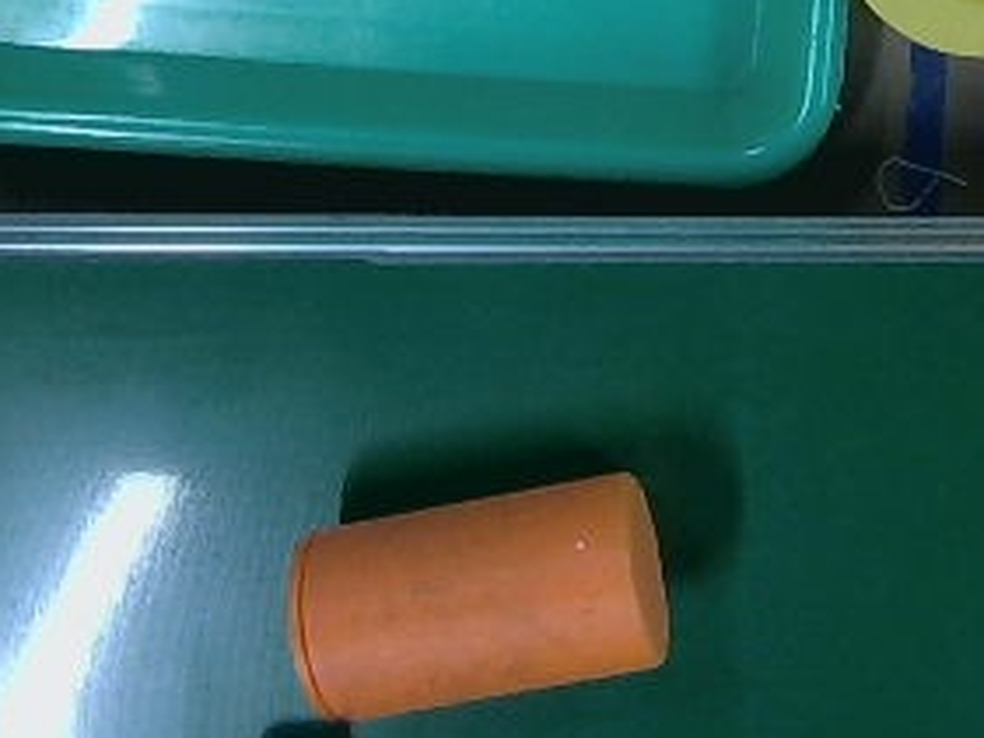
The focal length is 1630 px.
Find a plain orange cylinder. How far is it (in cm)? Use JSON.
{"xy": [530, 589], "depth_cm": 37.0}
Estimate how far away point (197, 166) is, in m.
0.441
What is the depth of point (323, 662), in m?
0.374
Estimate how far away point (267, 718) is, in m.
0.409
